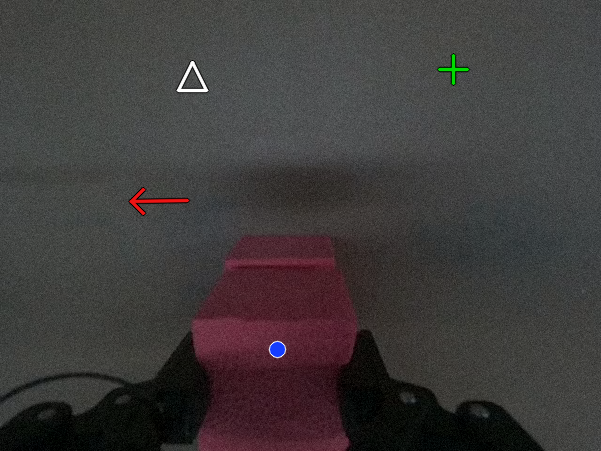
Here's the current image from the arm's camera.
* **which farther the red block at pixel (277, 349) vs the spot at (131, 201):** The spot at (131, 201).
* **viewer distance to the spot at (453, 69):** 23 cm.
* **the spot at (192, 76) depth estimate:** 23 cm.
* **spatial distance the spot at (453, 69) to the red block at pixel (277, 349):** 21 cm.
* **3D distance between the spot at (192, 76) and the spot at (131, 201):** 9 cm.
